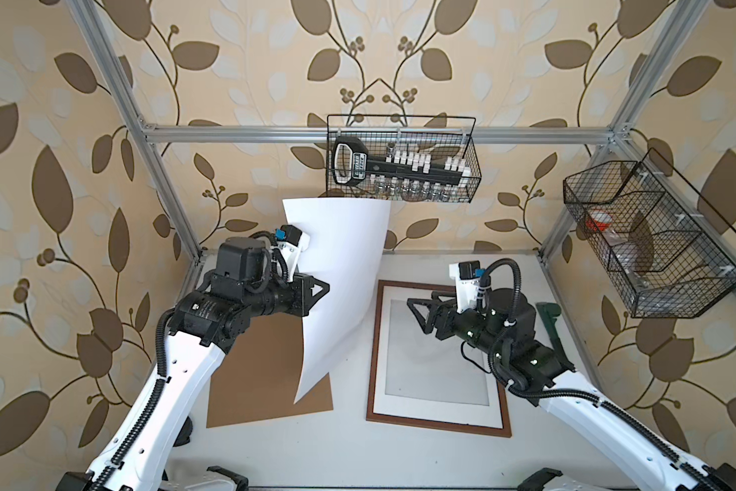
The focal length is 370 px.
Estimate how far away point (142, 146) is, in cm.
93.9
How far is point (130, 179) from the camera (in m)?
0.924
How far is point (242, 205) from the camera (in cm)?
112.5
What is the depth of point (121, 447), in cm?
39.0
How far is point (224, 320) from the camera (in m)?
0.469
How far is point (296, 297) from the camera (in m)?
0.599
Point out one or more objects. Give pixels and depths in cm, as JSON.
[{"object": "black socket set holder", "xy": [352, 162], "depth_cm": 86.2}]
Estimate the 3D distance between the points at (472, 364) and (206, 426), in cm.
63.0
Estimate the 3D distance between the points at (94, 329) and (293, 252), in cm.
50.6
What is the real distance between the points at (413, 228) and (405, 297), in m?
0.241
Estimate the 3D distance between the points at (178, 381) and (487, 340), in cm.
47.2
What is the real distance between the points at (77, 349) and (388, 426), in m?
0.685
